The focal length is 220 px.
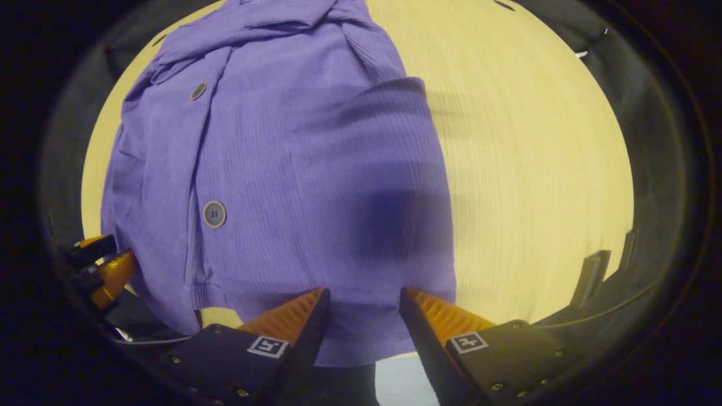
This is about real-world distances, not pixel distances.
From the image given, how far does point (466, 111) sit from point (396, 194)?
9.9 centimetres

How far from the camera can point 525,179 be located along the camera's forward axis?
5.23 inches

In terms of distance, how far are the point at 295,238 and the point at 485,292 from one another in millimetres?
141

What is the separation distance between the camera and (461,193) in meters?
0.133

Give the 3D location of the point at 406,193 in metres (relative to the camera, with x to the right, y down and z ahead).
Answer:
(0.025, -0.006, 0.117)

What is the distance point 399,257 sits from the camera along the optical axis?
0.402 feet

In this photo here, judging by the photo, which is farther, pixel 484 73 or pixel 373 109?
pixel 484 73

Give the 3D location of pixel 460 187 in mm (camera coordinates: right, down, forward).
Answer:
(67, -11, 133)

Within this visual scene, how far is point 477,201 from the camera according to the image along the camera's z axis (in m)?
0.132

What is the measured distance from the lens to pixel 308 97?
0.129 meters

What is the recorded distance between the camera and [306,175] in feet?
0.414

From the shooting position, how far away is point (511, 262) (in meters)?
0.128

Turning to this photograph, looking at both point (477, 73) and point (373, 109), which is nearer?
point (373, 109)

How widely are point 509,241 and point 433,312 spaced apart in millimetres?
85

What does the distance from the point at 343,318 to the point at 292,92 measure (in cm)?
18.3

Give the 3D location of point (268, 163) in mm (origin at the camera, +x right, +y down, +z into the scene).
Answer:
(-60, -28, 127)

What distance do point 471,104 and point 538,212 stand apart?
0.374ft

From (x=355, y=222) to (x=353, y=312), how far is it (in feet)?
0.233

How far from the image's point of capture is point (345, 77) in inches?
5.14

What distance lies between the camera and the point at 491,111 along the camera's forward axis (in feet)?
0.452
